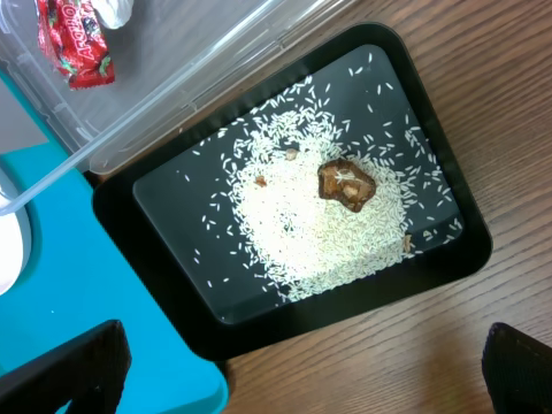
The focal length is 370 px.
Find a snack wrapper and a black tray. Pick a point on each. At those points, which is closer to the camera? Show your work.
Snack wrapper: pixel (73, 45), depth ≈ 24.9 cm
Black tray: pixel (221, 337), depth ≈ 35.9 cm
Comparison: 24.9 < 35.9
Closer: snack wrapper
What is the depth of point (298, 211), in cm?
31.3
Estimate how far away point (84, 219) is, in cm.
35.8
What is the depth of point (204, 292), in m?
0.363
